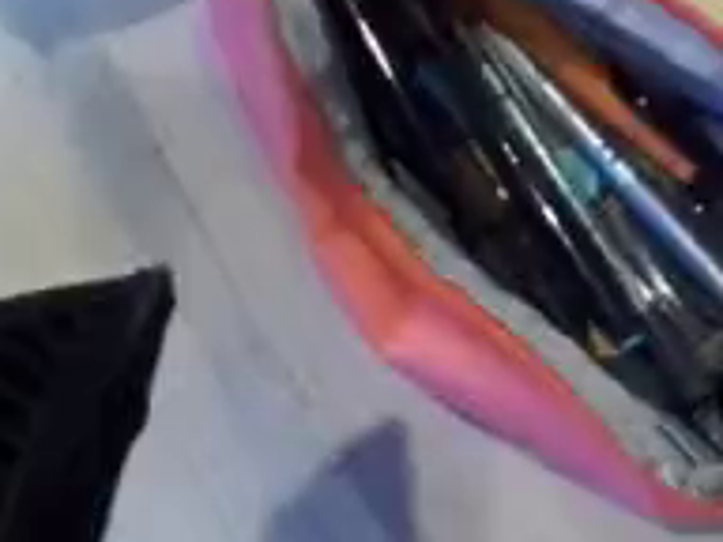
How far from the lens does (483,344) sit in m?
0.32

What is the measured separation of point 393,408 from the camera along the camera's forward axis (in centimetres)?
39.2

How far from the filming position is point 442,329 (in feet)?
1.05

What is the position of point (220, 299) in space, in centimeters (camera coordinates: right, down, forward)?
(-4.0, 0.8, 40.5)

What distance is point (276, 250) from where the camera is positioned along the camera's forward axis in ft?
1.33

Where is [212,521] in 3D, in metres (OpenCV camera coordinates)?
(-0.041, 0.070, 0.395)

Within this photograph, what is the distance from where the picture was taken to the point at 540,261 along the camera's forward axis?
36.0 cm

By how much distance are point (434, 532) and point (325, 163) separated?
4.51 inches

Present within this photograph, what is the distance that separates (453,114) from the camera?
0.36 metres

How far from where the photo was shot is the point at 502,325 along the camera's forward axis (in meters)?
0.32

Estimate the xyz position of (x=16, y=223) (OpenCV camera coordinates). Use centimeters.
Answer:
(-10.2, -1.5, 41.9)

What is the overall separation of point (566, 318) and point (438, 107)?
6.6cm

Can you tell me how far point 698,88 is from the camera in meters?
0.30

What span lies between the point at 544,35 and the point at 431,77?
0.106 feet

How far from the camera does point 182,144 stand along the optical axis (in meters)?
0.41
